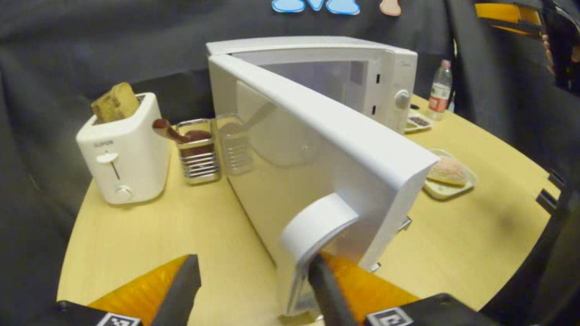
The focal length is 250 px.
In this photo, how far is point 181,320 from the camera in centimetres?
8.4

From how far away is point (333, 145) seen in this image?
129mm

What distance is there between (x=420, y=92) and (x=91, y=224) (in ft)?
4.714

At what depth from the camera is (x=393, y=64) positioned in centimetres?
45.8

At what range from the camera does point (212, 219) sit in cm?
39.7

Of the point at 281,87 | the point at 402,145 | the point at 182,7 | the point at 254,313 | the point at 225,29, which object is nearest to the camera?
the point at 402,145

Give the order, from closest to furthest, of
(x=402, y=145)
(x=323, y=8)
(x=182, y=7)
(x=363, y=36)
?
(x=402, y=145) < (x=182, y=7) < (x=323, y=8) < (x=363, y=36)

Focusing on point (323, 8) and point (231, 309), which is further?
point (323, 8)

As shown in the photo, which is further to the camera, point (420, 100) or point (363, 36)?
point (420, 100)

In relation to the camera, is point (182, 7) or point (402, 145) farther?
point (182, 7)

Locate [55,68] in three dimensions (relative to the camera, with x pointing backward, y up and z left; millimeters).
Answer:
(-411, 300, 644)

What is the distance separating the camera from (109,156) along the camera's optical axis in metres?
0.316

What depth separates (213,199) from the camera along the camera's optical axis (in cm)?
44.3

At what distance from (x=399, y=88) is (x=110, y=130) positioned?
0.575 meters

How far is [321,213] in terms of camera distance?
0.129 metres

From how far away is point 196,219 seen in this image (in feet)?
1.287

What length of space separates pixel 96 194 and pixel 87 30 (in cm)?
51.7

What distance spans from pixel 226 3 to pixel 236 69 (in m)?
0.556

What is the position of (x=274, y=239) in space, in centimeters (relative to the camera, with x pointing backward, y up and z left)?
(-27.8, -10.1, 1.6)

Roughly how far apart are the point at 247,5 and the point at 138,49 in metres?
0.365

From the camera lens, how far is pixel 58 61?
16.07 inches

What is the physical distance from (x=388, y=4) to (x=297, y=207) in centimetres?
111.1

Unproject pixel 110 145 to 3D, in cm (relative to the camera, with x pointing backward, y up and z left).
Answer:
(-31.3, 2.7, 27.5)
